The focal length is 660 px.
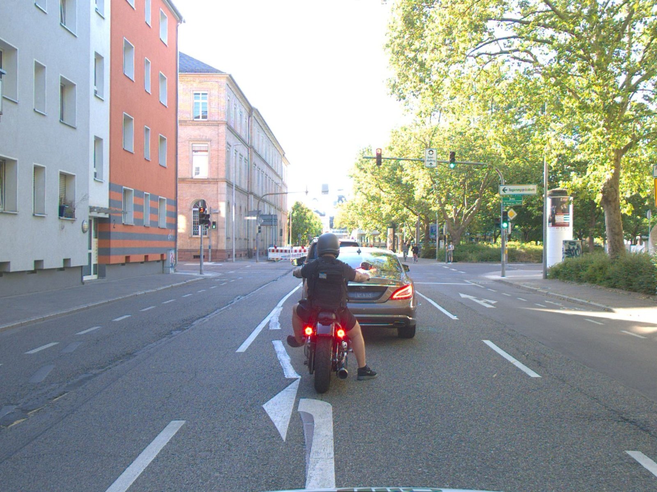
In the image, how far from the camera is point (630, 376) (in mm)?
7892

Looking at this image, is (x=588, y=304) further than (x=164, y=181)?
No

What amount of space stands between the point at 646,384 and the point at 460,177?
4582 cm

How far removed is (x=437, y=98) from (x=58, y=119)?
46.2 ft

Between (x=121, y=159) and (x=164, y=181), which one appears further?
(x=164, y=181)

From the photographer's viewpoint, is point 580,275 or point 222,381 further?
point 580,275

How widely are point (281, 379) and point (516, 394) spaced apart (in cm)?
255

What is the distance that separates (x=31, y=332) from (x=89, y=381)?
5091 mm

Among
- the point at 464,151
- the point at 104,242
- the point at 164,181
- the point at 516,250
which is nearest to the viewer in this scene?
the point at 104,242

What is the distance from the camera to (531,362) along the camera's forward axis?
8.74m

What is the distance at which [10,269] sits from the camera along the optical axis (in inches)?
676

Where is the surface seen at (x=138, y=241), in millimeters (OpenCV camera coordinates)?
(-7793, -179, 27623)

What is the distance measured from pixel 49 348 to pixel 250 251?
52801 millimetres

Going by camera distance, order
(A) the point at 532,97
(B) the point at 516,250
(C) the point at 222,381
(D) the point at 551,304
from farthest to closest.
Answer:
1. (B) the point at 516,250
2. (A) the point at 532,97
3. (D) the point at 551,304
4. (C) the point at 222,381

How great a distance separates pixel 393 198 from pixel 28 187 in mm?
59625

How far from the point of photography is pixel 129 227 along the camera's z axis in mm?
26484

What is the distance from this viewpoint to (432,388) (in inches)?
283

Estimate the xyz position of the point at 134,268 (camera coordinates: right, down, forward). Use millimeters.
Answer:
(-7973, 874, 27673)

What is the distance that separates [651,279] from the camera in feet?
60.9

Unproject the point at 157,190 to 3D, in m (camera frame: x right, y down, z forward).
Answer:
(-7.71, -2.41, 30.32)

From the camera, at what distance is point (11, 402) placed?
270 inches

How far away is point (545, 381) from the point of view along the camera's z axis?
758 cm

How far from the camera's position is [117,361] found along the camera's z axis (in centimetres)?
925
